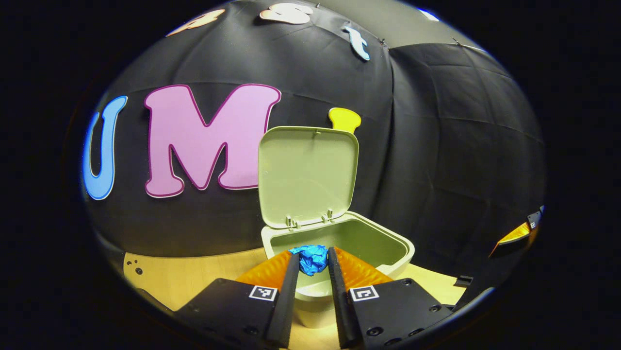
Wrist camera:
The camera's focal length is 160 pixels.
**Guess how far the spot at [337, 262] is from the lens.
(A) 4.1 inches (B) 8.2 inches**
(A) 4.1 inches

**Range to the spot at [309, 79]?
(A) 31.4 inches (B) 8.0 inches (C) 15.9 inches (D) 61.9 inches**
(C) 15.9 inches

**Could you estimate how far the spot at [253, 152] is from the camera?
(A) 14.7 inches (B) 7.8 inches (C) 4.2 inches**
(A) 14.7 inches

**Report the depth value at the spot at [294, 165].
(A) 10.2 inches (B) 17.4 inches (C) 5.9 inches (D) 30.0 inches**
(A) 10.2 inches

